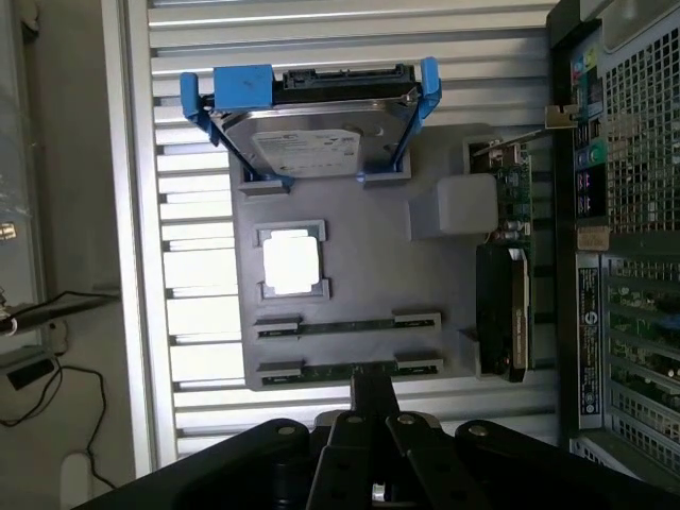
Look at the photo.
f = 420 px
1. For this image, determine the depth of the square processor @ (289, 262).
0.327 m
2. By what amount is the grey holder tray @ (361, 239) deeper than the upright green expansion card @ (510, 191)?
0.064 m
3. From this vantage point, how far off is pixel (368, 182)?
0.308 m
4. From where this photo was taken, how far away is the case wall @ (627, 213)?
0.269 m
